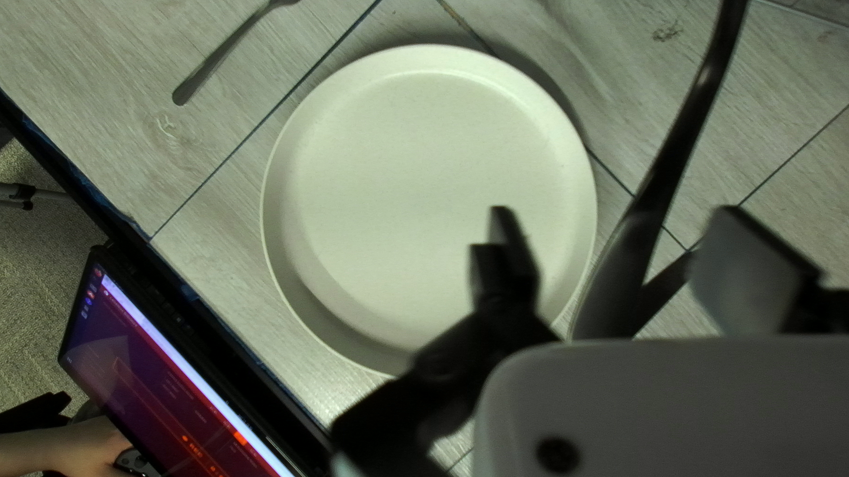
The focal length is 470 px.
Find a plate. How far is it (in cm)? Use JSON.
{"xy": [429, 136], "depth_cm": 37.7}
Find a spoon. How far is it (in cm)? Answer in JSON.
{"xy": [184, 92], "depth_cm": 39.1}
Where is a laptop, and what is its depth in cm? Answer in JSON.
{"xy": [196, 436], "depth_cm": 43.2}
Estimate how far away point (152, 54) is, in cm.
39.3
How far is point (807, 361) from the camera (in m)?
0.08
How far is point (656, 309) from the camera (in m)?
0.37
